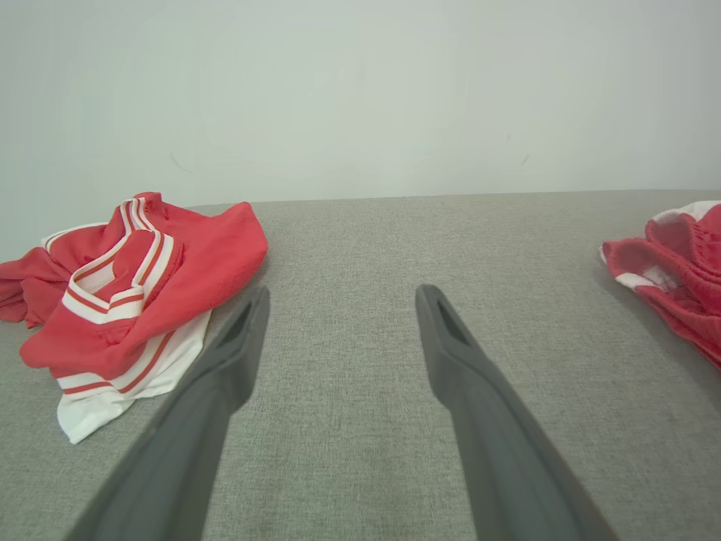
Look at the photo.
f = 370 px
With the spot at pixel (659,508) set to zero depth, the spot at pixel (641,396) sits at 4.3cm.
The spot at pixel (266,77) sits deeper in the scene than the spot at pixel (657,312), by 31.3cm.
Out of the spot at pixel (72,373) and the spot at pixel (155,288), closest to the camera is the spot at pixel (72,373).
The estimated depth of the spot at pixel (277,91) from the camera is 58.1cm.
distance from the spot at pixel (155,288) to the spot at pixel (277,91) is roughly 44.4cm
